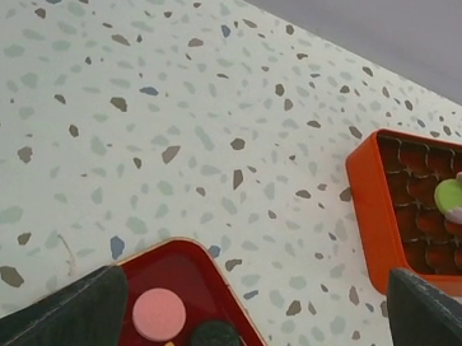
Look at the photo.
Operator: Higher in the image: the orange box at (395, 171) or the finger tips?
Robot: The orange box at (395, 171)
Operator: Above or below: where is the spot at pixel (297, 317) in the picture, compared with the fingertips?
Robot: Below
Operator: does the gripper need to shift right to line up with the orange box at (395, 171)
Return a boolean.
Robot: True
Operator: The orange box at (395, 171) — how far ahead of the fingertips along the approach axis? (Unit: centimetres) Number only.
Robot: 32.2
